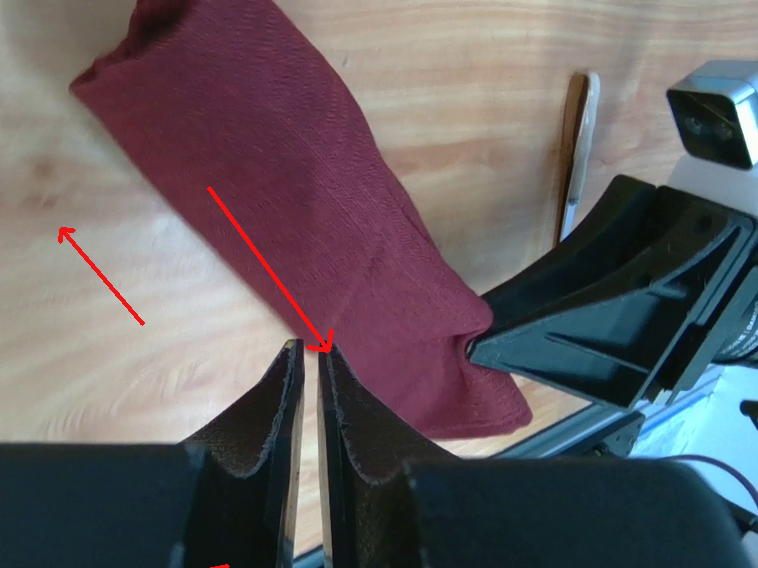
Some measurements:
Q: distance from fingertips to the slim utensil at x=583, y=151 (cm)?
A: Estimated at 24.7cm.
